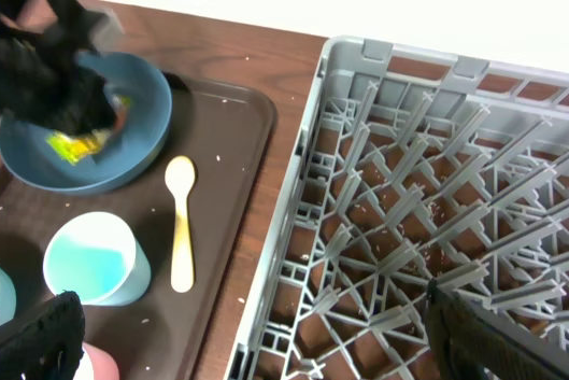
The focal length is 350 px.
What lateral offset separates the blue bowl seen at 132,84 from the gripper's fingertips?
15.2 centimetres to the left.
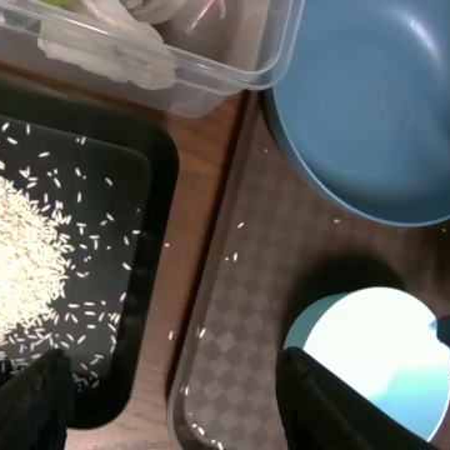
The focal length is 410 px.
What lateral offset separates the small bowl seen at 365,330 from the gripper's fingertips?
14.7 centimetres to the right.
